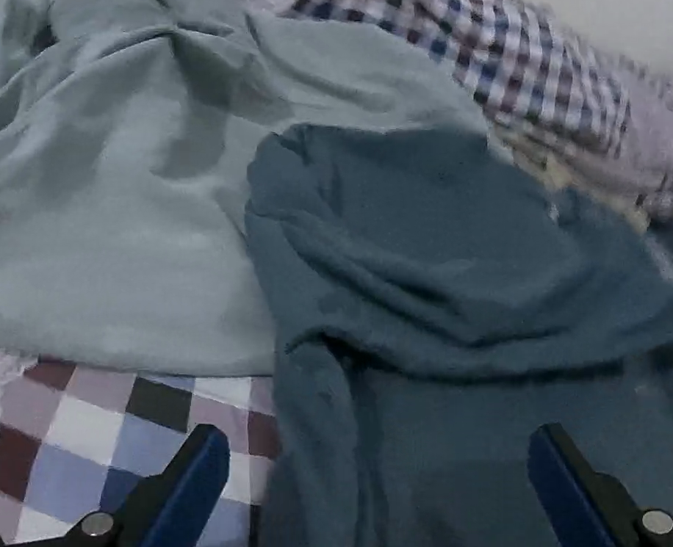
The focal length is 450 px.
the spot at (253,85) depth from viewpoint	38.4 centimeters
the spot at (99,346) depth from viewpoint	16.7 centimeters
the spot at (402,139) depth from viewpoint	38.5 centimeters
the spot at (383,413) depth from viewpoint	20.5 centimeters
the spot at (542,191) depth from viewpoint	41.4 centimeters
